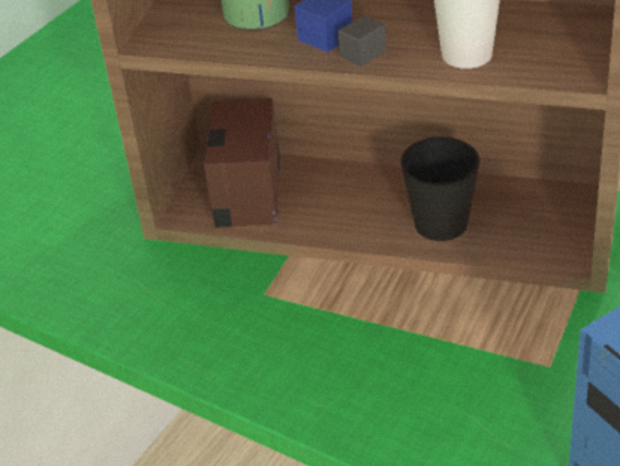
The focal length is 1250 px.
| estimated depth of the cup at column 466, row 2 | 3.6 feet. |
| distant one of the spot at pixel column 524, row 111, the spot at pixel column 180, row 459 | The spot at pixel column 180, row 459. |
| estimated 3D distance, the spot at pixel column 228, row 128 to the spot at pixel column 524, row 111 | 1.0 feet. |
| range to the spot at pixel column 382, row 144 | 4.6 feet. |
| distance from camera to the spot at pixel column 557, row 391 | 3.8 feet. |
| the spot at pixel column 382, row 144 distance from the cup at column 466, row 2 | 1.1 feet. |
| 3D dist the spot at pixel column 180, row 459 to the spot at pixel column 453, row 207 | 3.9 feet. |
